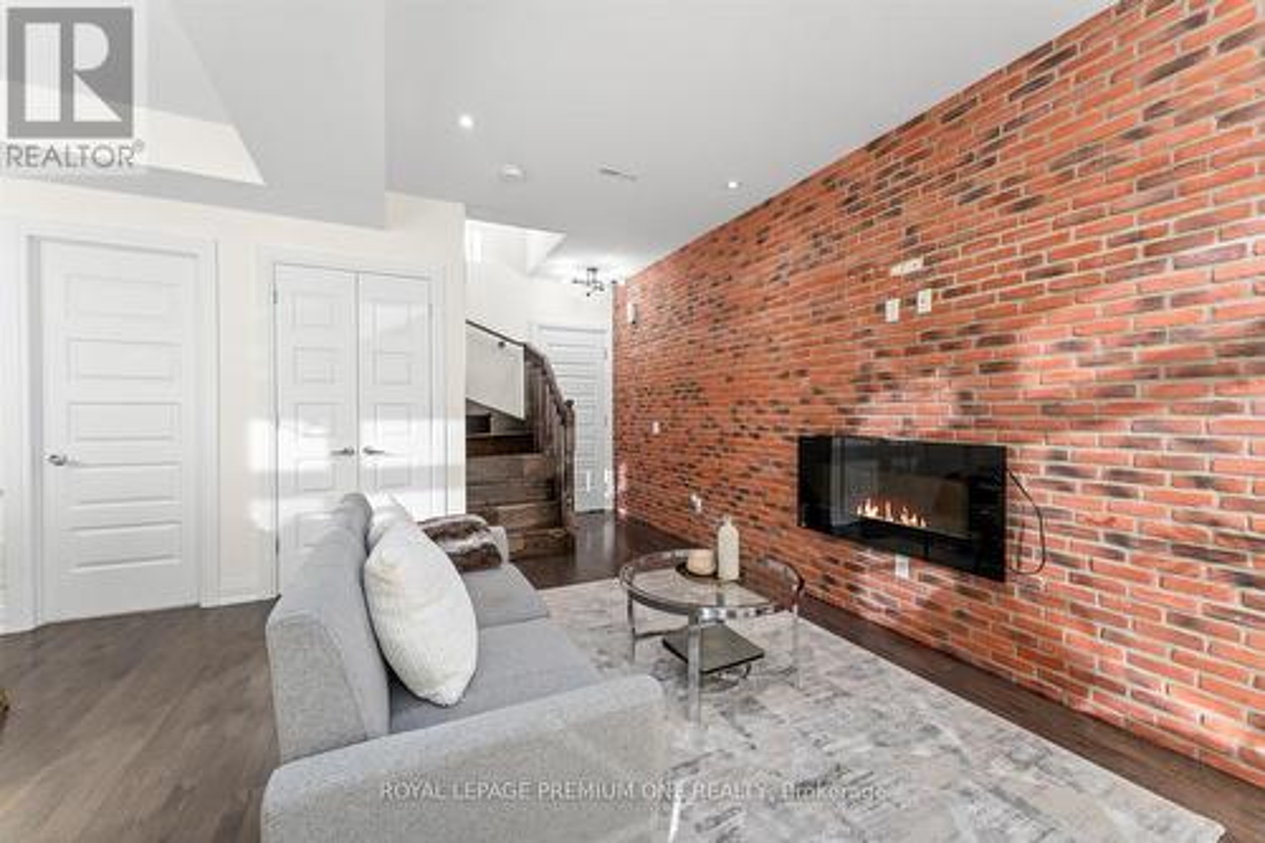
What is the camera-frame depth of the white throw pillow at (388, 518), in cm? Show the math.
Opposite edges: (375, 495), (374, 545)
Real size parallel to the image plane: about 19.8 cm
Size in the image = sqrt((375 - 374)^2 + (545 - 495)^2) = 50 px
Focal length: about 530 px
Distance = focal length * real size / size in the image = 530 * 19.8 / 50 = 209.9 cm
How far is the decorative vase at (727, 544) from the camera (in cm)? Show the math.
Opposite edges: (726, 515), (728, 582)
Real size parallel to the image plane: about 30.1 cm
Size in the image = sqrt((728 - 726)^2 + (582 - 515)^2) = 67 px
Distance = focal length * real size / size in the image = 530 * 30.1 / 67 = 238.1 cm
